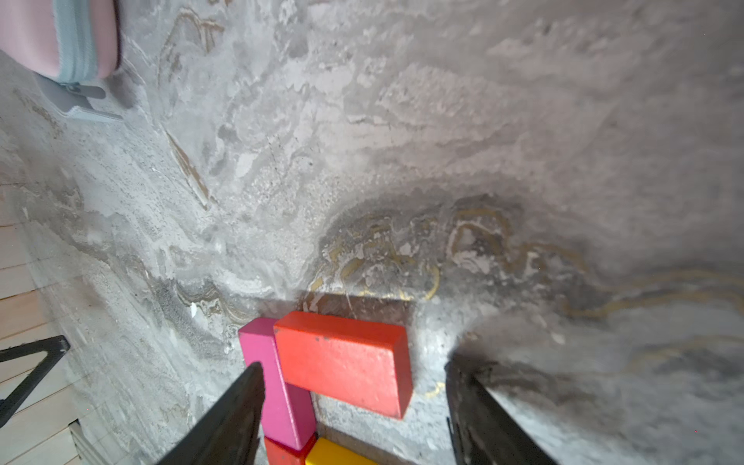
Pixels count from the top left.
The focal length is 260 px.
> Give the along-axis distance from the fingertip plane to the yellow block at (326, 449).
13mm
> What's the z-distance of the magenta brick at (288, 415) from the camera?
133mm
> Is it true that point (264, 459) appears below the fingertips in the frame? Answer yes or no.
yes
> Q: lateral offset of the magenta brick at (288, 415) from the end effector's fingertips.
36mm left
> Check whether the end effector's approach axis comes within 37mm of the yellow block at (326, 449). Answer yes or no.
no
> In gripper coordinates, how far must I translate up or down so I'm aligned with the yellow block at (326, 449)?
73mm down
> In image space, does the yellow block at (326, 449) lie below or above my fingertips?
below
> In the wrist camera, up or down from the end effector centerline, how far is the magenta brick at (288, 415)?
51mm down
